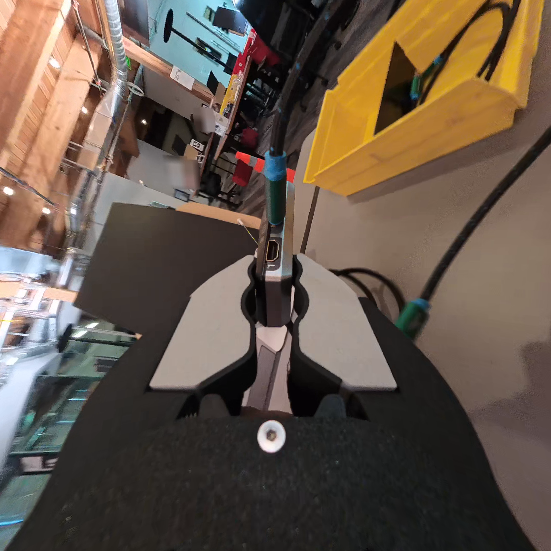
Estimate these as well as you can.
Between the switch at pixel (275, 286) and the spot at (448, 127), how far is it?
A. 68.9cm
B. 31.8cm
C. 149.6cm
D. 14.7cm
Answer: B
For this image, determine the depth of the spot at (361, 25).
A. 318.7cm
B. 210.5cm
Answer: B
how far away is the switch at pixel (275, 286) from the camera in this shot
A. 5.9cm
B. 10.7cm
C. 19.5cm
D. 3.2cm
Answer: B
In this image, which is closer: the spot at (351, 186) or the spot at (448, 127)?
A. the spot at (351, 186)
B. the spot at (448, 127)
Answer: B
